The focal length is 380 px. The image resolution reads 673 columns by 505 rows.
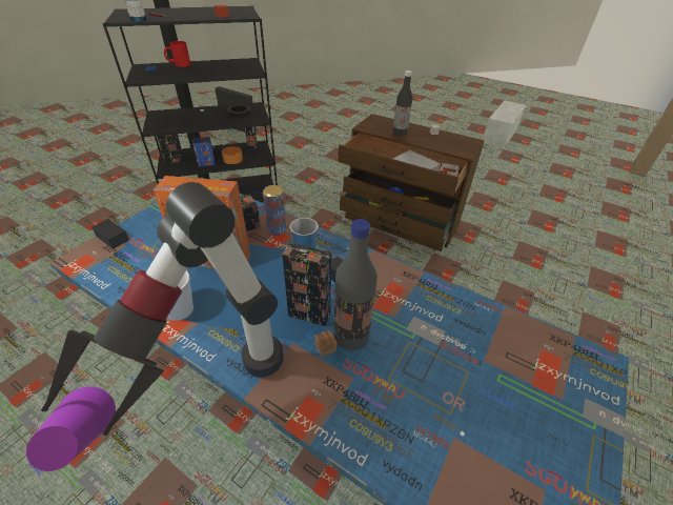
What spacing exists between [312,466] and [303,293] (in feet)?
2.65

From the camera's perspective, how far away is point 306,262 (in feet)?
2.33

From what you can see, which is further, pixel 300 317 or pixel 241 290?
pixel 300 317

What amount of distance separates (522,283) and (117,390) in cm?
189.3

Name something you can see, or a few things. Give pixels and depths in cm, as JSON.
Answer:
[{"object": "block", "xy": [110, 234], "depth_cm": 98.9}, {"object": "cube", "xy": [325, 343], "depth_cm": 75.2}, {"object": "cup", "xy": [304, 228], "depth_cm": 97.0}, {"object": "bottle", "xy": [354, 291], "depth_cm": 65.8}]

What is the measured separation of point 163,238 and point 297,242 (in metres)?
0.41

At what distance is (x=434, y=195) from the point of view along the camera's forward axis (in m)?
2.10

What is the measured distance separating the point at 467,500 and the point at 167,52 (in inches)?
86.48

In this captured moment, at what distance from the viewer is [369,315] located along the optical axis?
28.43 inches

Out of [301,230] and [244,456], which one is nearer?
[301,230]

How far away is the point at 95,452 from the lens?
1282 millimetres

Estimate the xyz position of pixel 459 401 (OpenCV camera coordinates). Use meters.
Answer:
(0.229, 0.278, 0.704)

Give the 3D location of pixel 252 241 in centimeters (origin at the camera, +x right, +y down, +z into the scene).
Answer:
(-22.9, -3.0, 103.1)

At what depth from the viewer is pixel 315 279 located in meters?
0.73

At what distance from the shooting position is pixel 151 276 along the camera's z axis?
20.87 inches

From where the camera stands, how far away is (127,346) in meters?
0.51

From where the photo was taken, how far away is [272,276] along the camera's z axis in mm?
934

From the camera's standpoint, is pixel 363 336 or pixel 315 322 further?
pixel 315 322
